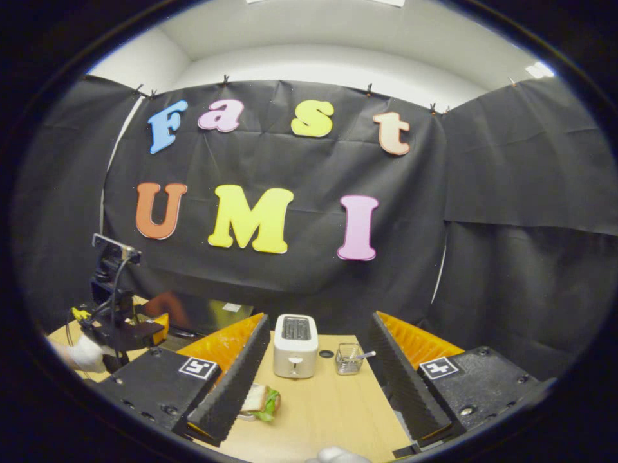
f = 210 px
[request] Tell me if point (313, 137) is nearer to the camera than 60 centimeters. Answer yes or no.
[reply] no
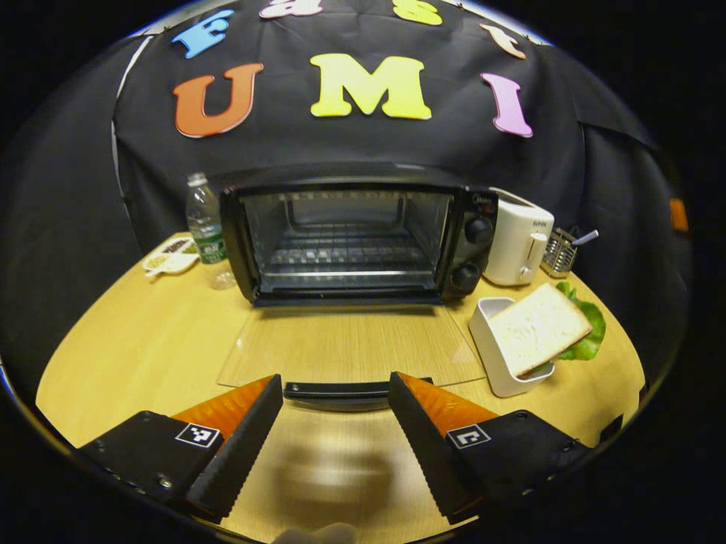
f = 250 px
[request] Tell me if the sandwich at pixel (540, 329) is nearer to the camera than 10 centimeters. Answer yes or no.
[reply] no
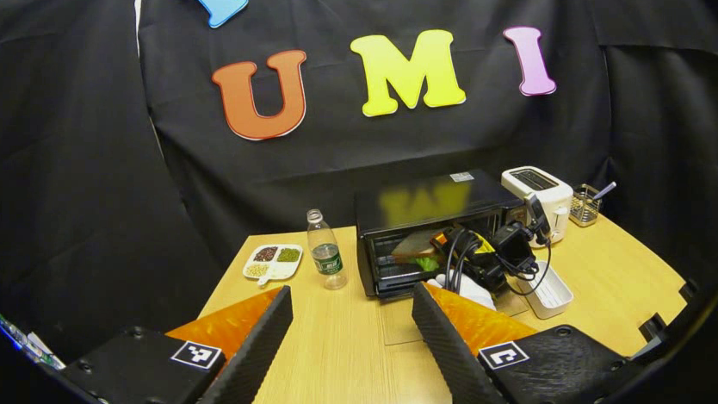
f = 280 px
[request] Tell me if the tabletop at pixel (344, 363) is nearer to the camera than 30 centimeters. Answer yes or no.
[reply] no
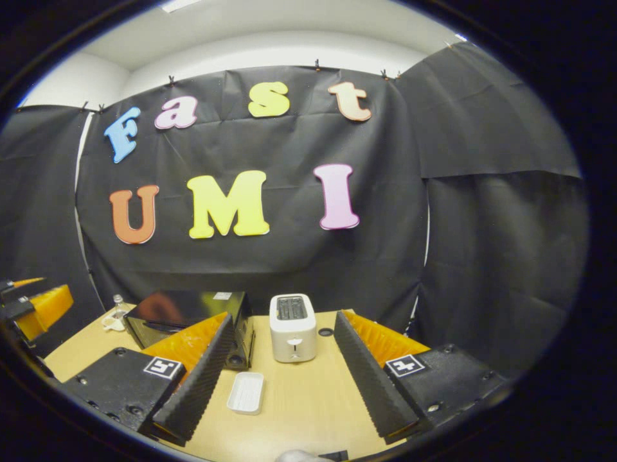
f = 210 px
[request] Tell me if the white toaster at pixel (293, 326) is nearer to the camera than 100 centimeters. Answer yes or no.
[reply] yes
